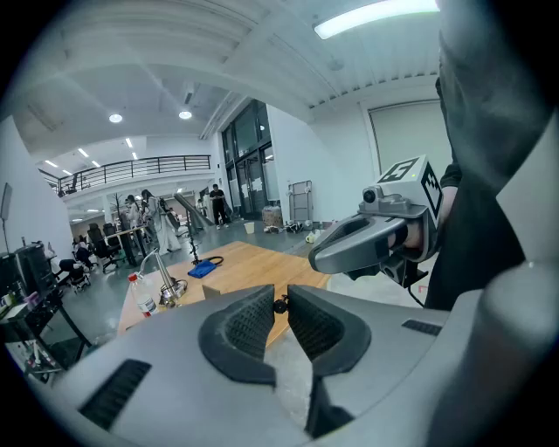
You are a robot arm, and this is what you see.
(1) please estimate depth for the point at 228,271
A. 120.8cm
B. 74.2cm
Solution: B
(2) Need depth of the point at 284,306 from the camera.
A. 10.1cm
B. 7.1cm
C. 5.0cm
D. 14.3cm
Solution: A
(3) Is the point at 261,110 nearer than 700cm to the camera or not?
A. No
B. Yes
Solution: B
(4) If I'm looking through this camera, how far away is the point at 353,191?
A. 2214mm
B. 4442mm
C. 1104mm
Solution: A
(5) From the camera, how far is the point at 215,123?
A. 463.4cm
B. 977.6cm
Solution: A
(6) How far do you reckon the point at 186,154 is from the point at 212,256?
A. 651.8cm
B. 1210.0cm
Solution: A
